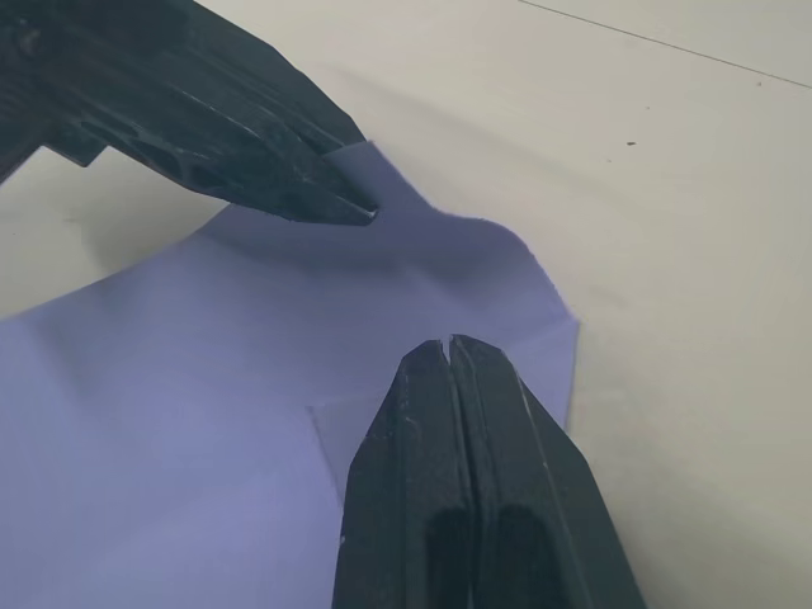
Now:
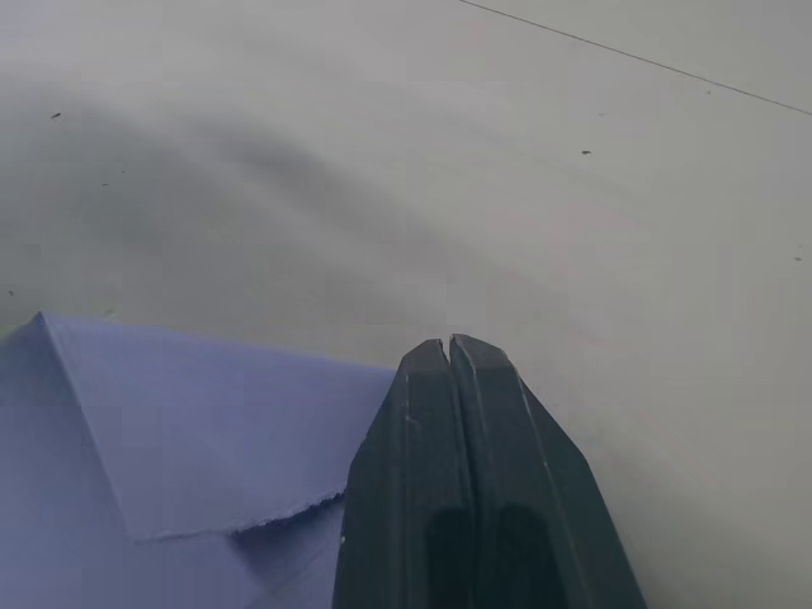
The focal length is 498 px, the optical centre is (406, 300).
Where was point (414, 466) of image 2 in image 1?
on the gripper
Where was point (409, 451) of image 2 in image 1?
on the gripper
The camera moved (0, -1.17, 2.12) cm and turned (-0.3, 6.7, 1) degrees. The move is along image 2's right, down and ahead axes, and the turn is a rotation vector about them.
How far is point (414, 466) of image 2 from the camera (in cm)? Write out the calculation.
In image 1: it moves with the camera, so can't triangulate
Depth ≈ 6.2 cm
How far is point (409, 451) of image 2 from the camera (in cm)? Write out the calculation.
In image 1: it moves with the camera, so can't triangulate
Depth ≈ 6.3 cm
